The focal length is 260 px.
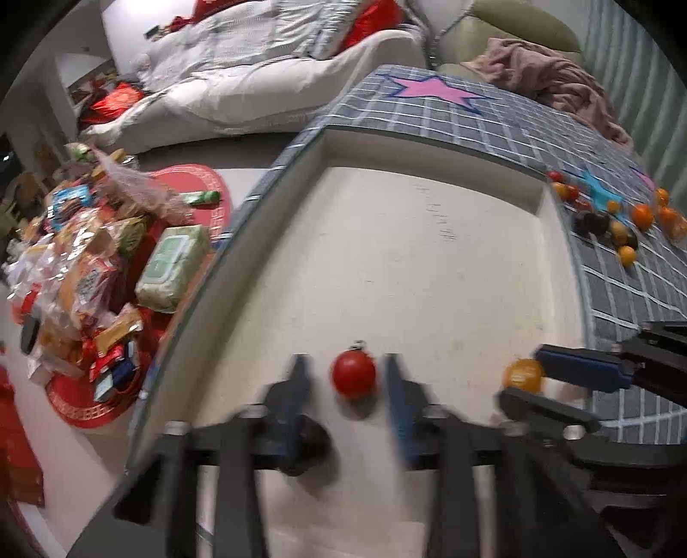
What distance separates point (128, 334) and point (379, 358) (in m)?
0.384

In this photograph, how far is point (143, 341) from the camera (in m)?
0.309

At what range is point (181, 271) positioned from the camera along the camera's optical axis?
354mm

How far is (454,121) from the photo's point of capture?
27.8 centimetres

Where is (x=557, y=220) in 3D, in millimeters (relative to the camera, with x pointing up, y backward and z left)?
(54, -144, -156)

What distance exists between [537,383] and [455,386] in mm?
45

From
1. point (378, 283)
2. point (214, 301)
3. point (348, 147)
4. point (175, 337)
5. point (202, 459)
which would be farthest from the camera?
point (348, 147)

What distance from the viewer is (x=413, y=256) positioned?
0.165 m

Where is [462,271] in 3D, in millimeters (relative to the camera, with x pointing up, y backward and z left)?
(14, -158, -74)

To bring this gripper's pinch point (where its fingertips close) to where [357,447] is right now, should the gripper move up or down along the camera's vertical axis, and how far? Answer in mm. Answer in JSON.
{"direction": "down", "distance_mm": 40}

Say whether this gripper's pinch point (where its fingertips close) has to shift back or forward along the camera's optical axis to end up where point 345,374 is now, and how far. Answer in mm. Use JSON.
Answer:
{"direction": "back", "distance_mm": 20}

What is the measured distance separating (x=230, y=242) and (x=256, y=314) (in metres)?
0.045

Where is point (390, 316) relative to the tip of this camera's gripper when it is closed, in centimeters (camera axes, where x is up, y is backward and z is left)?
(2.2, -1.5, -2.5)

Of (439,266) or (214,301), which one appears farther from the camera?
(439,266)

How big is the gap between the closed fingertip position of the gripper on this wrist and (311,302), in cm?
4.1

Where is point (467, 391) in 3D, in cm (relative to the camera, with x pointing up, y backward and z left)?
(-5.1, -12.2, -6.3)

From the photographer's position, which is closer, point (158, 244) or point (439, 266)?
point (439, 266)

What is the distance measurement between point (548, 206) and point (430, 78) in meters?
0.441

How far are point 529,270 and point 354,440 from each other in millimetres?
160

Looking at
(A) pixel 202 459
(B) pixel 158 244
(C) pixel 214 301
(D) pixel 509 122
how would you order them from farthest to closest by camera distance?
(B) pixel 158 244, (D) pixel 509 122, (C) pixel 214 301, (A) pixel 202 459

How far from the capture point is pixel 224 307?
0.471 feet

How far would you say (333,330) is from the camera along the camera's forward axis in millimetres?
143

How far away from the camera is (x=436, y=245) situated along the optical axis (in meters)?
0.168

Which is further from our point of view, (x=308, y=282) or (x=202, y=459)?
(x=308, y=282)

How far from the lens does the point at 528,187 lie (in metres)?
0.181

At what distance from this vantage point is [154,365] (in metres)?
0.105
